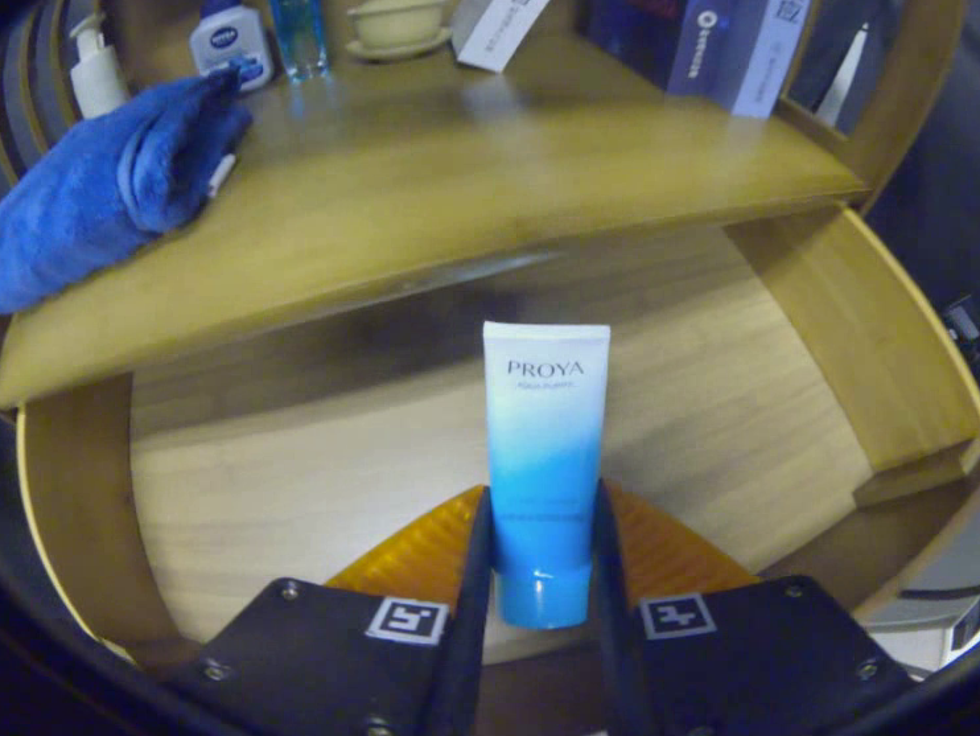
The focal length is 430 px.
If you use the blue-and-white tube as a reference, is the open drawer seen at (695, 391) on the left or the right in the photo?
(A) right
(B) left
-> A
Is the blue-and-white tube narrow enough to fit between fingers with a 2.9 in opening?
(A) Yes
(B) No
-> A
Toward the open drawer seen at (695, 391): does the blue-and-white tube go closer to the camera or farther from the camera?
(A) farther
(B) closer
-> A
